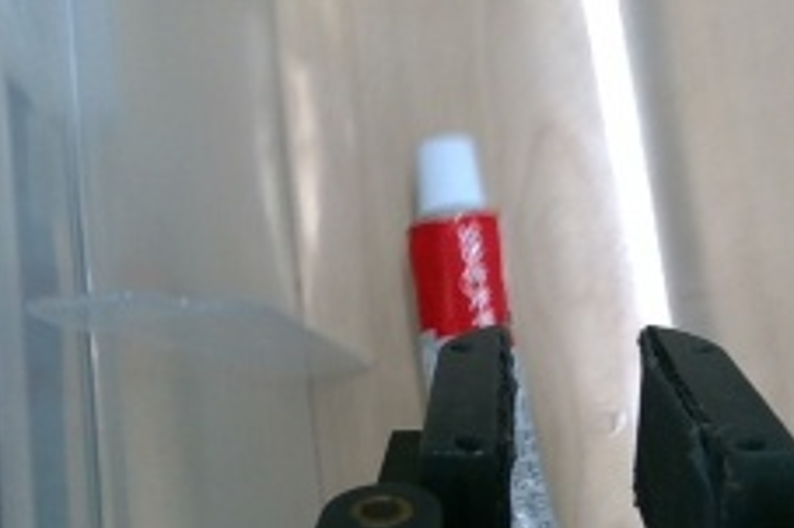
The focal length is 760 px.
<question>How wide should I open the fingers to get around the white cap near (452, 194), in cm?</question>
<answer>1.4 centimeters.</answer>
